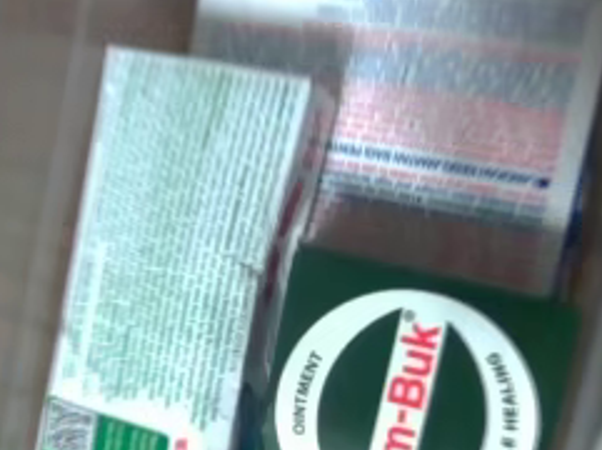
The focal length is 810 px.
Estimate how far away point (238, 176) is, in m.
0.180
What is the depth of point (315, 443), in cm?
18.0
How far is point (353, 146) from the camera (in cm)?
19.5
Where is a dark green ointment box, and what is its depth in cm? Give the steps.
Location: (420, 358)
Opposite edges: (270, 383), (551, 443)
Span in the image = sqrt((551 - 270)**2 + (443 - 383)**2) = 287 px
Real span ~ 6.1 cm
Distance = focal length * real span / span in the image = 810 * 6.1 / 287 = 17.2 cm
